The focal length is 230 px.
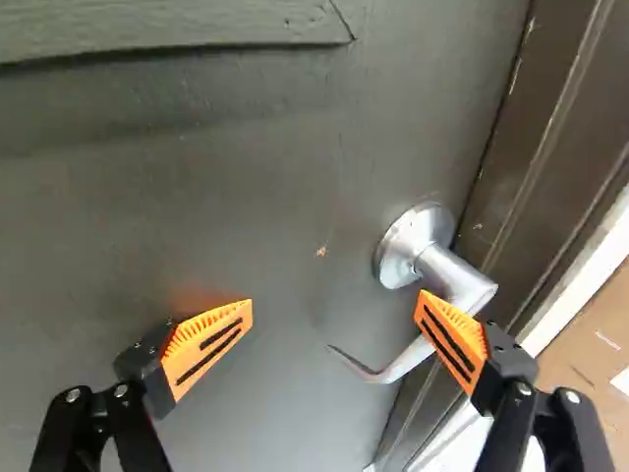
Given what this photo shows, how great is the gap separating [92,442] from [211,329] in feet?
0.22

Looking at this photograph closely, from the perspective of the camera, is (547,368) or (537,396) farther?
(547,368)

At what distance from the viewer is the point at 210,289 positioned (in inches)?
5.48

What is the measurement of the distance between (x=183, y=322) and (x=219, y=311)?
0.068 feet

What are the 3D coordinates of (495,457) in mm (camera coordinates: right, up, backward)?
(58, -71, -76)

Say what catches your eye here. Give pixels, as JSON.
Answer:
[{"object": "silver handle", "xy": [454, 280]}]

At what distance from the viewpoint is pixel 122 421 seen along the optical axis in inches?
3.47

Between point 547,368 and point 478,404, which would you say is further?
point 547,368

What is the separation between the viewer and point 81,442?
0.261 ft

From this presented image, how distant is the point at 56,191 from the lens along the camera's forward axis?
0.09 m

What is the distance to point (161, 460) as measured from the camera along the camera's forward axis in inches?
2.94

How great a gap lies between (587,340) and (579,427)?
3.358ft

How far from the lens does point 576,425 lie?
0.08 metres

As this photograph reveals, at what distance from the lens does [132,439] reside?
0.268 ft

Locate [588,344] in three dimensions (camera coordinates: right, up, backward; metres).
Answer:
(0.856, -0.317, -0.728)

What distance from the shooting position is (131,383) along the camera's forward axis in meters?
0.10
